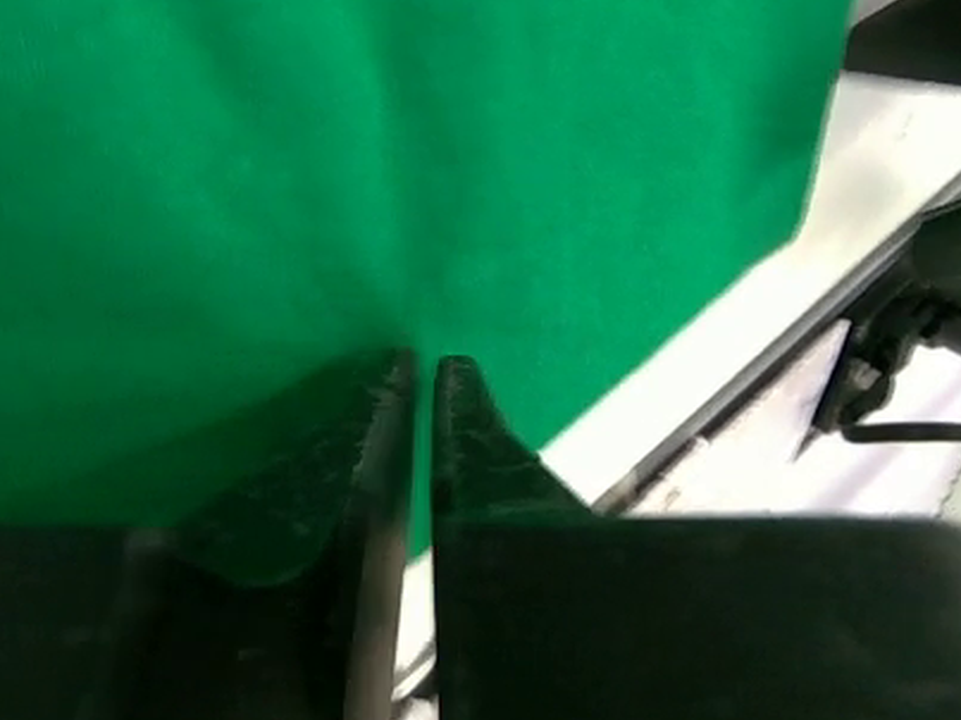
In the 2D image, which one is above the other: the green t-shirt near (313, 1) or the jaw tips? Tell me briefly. In the 2D image, the green t-shirt near (313, 1) is above the jaw tips.
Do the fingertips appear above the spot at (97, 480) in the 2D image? Yes.
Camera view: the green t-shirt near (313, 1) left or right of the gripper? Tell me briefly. Left, I think.
